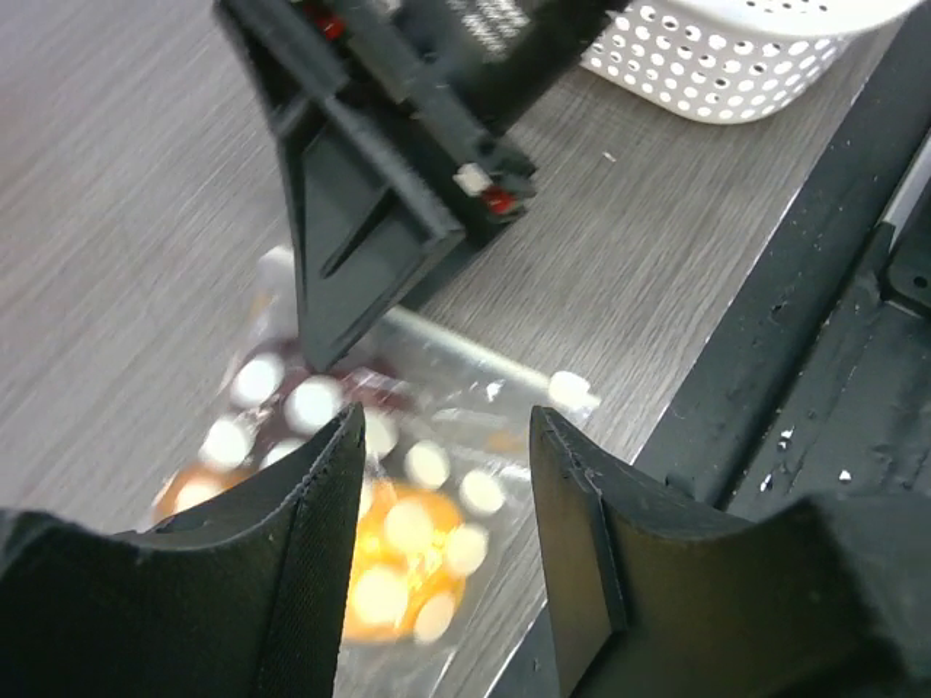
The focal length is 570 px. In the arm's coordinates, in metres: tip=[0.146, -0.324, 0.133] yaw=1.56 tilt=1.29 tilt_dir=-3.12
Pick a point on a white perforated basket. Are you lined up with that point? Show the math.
White perforated basket: pixel (719, 61)
Where the gripper would land if lowered straight down: (480, 497)
Offset right in the picture ~ 0.118 m
Offset up in the picture ~ 0.187 m
Picture right, in the arm's axes = (cos(yaw), sin(yaw)) = (cos(1.56), sin(1.56)) = (0.011, 1.000)
Picture up, in the arm's axes = (-sin(yaw), cos(yaw)) = (-1.000, 0.011)
Move = offset right * picture right + offset up * picture up = 0.118 * (0.011, 1.000) + 0.187 * (-1.000, 0.011) = (-0.186, 0.120) m
Goal = tip + move = (0.146, -0.324) + (-0.186, 0.120) = (-0.040, -0.204) m
Distance to move = sqrt((-0.186)**2 + 0.120**2) = 0.221 m
Lined up (within 0.02 m)? 0.221 >= 0.02, so no
